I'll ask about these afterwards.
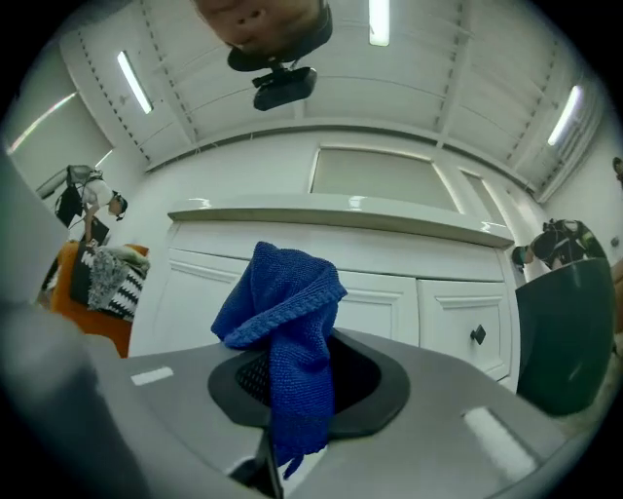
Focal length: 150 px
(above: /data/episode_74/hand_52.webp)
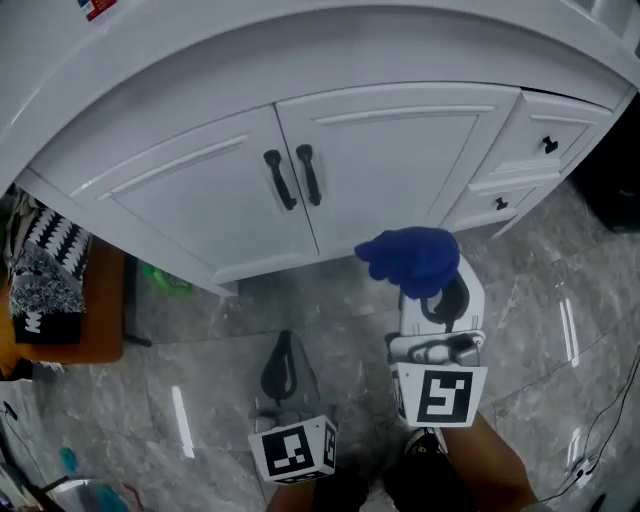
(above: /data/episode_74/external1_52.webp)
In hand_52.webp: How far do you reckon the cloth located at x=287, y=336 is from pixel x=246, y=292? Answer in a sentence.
I'd say 40 mm.
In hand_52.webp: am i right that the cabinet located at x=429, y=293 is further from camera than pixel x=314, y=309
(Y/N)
Y
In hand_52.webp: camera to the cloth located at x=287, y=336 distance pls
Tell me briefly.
73 mm or so.
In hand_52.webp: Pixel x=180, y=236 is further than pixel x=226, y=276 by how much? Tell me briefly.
Something like 53 mm.
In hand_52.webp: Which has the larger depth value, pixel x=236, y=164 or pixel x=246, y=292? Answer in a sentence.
Pixel x=236, y=164 sits farther back.
